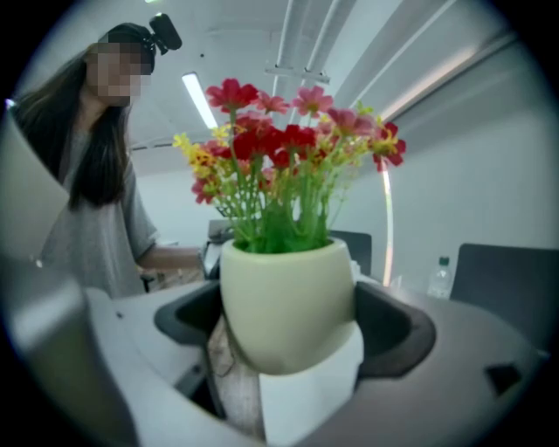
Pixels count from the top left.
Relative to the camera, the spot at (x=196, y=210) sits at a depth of 3.009m.
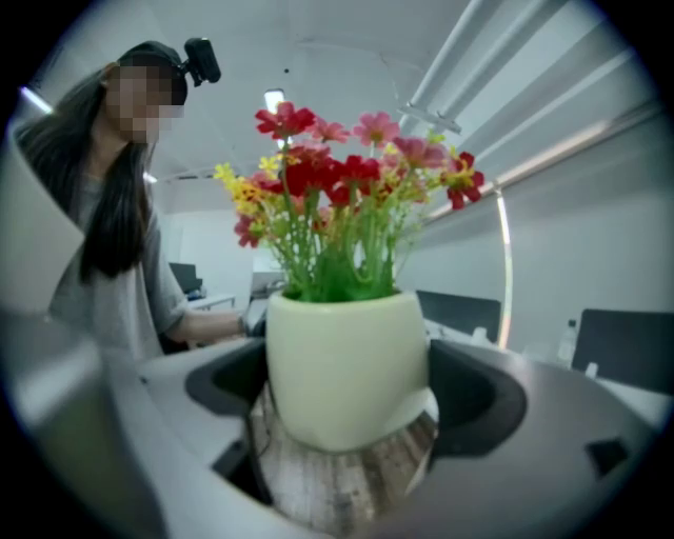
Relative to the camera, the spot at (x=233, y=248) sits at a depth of 3.056m.
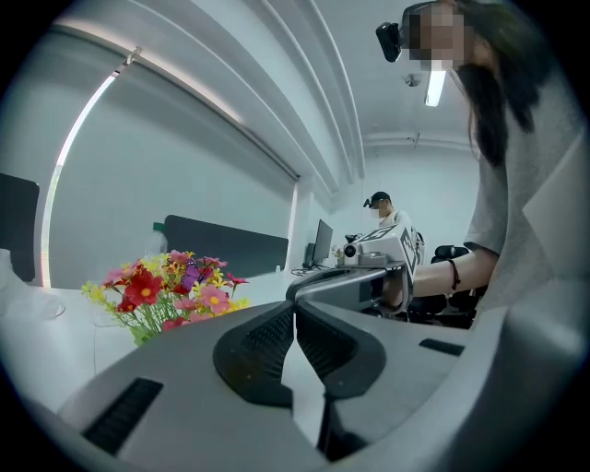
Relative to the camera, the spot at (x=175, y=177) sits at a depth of 0.538m.
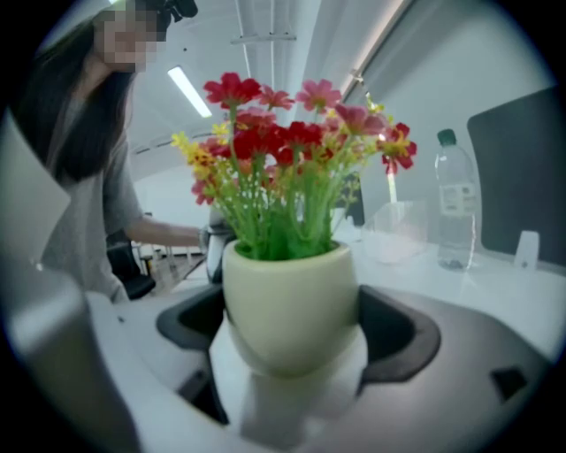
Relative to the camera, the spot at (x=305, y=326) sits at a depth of 0.064m.
